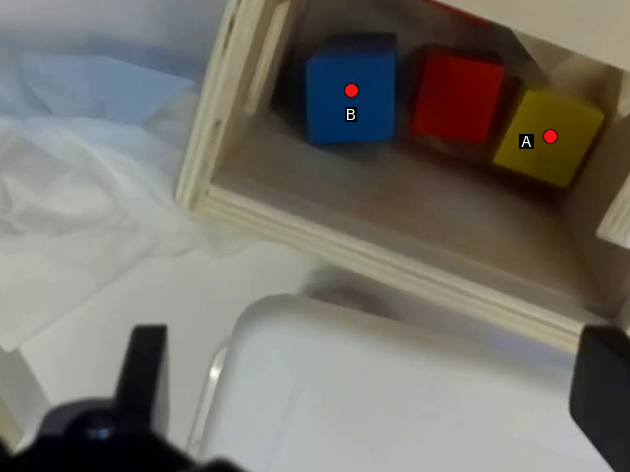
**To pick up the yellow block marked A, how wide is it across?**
1.2 inches.

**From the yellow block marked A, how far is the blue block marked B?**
3.3 inches.

